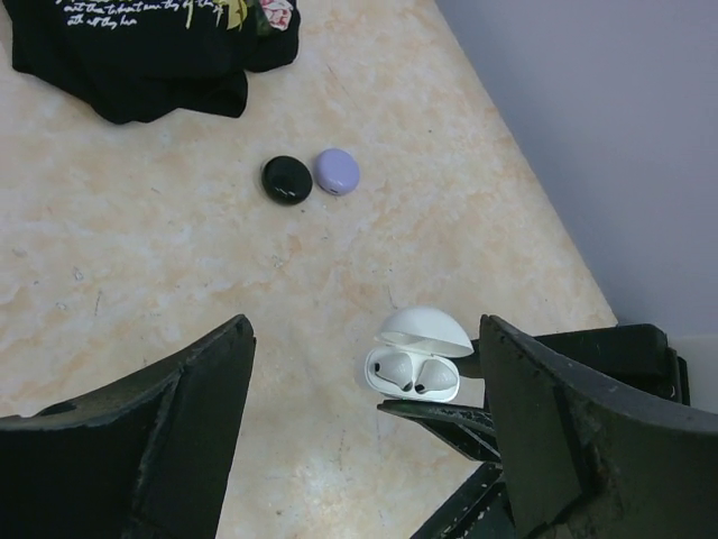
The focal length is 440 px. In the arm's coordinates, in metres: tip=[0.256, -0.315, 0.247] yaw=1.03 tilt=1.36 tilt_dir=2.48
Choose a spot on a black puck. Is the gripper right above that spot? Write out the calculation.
Black puck: pixel (285, 174)
Where the gripper would land: (223, 412)
Error right in the picture ≈ 0.021 m
Error up in the picture ≈ 0.212 m
Picture right, in the arm's axes = (cos(yaw), sin(yaw)) = (cos(1.03), sin(1.03)) = (0.515, 0.857)
Picture up, in the arm's axes = (-sin(yaw), cos(yaw)) = (-0.857, 0.515)
Move = error right · picture right + error up · picture up = 0.021 · (0.515, 0.857) + 0.212 · (-0.857, 0.515) = (-0.171, 0.127) m
New position = tip + move = (0.256, -0.315) + (-0.171, 0.127) = (0.085, -0.188) m
Length of the move = √((-0.171)² + 0.127²) = 0.213 m
Lined up (within 0.02 m)? 0.213 ≥ 0.02, so no
